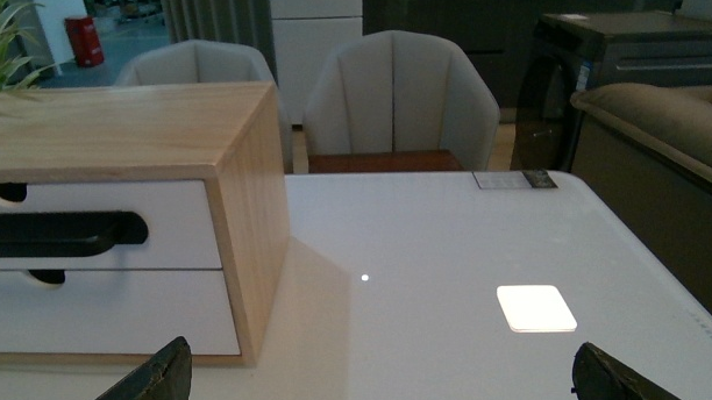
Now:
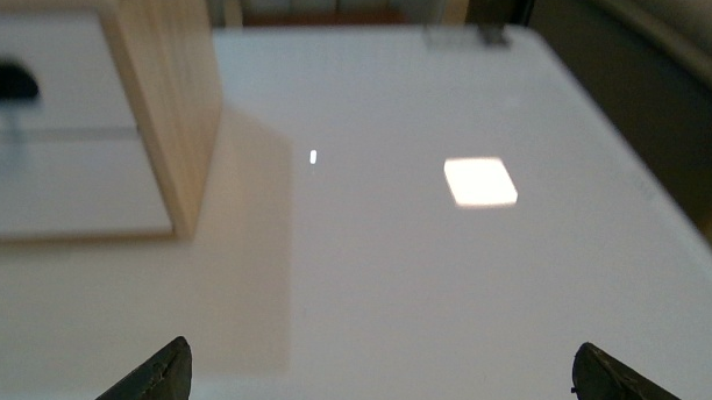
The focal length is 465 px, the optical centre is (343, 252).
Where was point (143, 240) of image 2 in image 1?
[213, 363]
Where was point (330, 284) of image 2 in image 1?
out of view
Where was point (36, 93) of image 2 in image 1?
[146, 239]
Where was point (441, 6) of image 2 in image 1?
[488, 147]
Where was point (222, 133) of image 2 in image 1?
[288, 264]
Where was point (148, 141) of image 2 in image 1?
[229, 277]
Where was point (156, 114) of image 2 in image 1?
[238, 254]
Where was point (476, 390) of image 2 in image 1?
out of view
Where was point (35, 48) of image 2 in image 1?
[151, 204]
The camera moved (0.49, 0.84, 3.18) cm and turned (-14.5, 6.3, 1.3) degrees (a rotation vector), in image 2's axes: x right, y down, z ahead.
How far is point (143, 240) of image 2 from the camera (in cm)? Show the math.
Match in image 1: (213, 363)
Lens distortion: small
Without the rotation = (213, 363) rotated by (14.5, -6.3, -1.3) degrees = (162, 249)
Shift in x = 162 - 143 = 19 px
Pixels from centre = 162 - 343 = -181 px
Depth = (focal length * move right - pixels from centre * move ahead) / shift = (465 * 0.49 - (-181) * 3.18) / 19 = (227.85 - (-575.58)) / 19 = 803.43 / 19 = 42.3 cm
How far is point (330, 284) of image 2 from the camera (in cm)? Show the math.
Match in image 1: out of view, so can't triangulate
Depth by eye ≈ 41.6 cm
